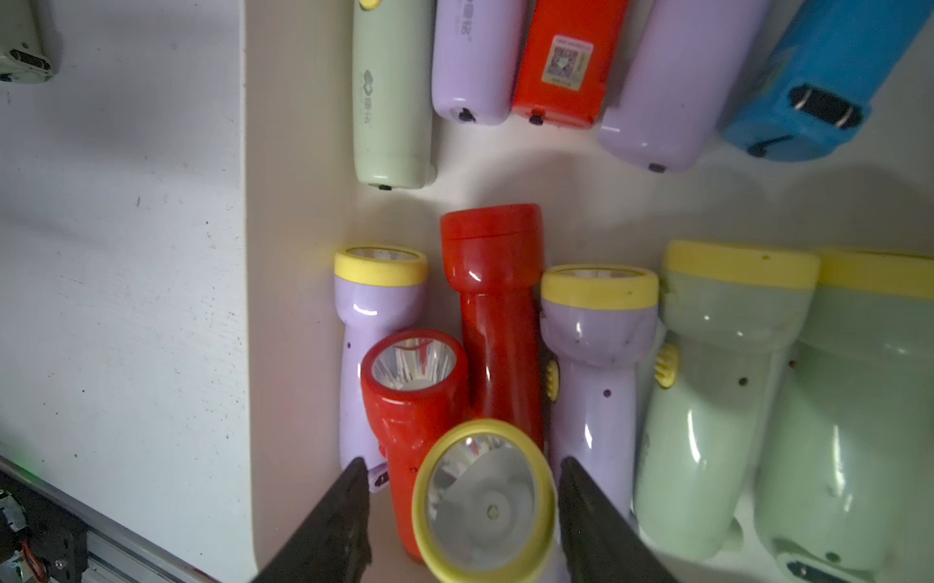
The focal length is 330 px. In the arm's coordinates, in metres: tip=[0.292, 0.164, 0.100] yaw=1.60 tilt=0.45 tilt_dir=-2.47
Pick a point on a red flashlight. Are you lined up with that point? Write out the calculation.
Red flashlight: pixel (491, 239)
Going straight down, the gripper lands at: (476, 452)
Offset right in the picture ≈ -0.003 m
Offset up in the picture ≈ 0.064 m
Picture right, in the arm's axes = (cos(yaw), sin(yaw)) = (cos(1.60), sin(1.60)) = (-0.029, 1.000)
Picture up, in the arm's axes = (-sin(yaw), cos(yaw)) = (-1.000, -0.029)
Move = offset right × picture right + offset up × picture up = -0.003 × (-0.029, 1.000) + 0.064 × (-1.000, -0.029) = (-0.064, -0.005) m
New position = tip + move = (0.292, 0.164) + (-0.064, -0.005) = (0.228, 0.159) m
Length of the move = √((-0.064)² + (-0.005)²) = 0.064 m
Lined up (within 0.02 m)? 0.064 ≥ 0.02, so no
